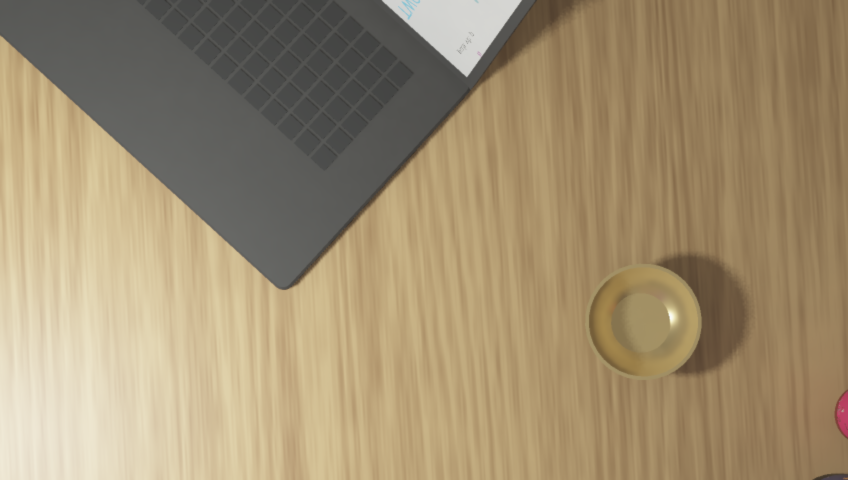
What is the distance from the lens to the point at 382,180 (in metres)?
2.173

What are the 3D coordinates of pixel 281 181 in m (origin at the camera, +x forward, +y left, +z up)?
(2.173, 0.120, 0.049)

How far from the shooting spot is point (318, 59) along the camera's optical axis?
2.179 m

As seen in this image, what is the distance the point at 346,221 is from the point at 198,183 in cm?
12.9

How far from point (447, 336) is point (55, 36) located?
417 millimetres

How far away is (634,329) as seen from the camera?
2.171 metres

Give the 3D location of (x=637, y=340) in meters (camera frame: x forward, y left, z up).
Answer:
(2.170, -0.180, -0.085)

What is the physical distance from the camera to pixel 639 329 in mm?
2171

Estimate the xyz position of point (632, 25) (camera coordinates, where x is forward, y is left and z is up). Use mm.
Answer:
(2192, -177, 182)

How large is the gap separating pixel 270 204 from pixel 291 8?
0.167 meters

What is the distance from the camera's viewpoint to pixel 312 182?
217.3cm

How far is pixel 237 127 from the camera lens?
2176mm

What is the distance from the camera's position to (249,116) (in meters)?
2.177

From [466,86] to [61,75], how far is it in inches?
13.47

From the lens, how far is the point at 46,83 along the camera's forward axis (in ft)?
7.192

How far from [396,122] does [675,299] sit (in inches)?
10.93

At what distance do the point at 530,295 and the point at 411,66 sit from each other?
21.8cm

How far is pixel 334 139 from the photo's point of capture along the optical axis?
217.4cm
